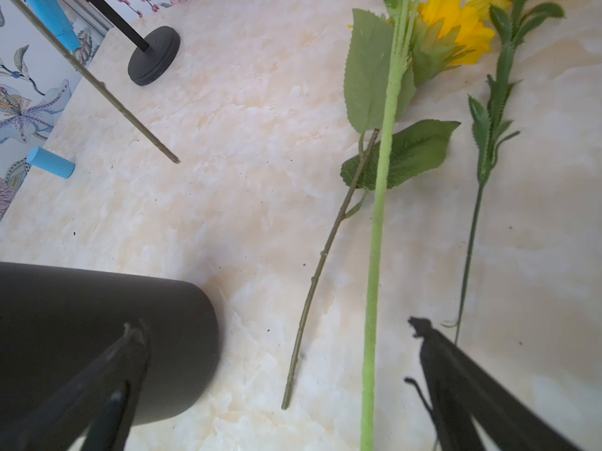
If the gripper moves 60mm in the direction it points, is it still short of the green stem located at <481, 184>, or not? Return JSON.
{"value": true}
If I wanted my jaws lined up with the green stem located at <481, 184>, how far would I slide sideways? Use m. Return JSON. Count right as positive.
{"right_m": 0.127}
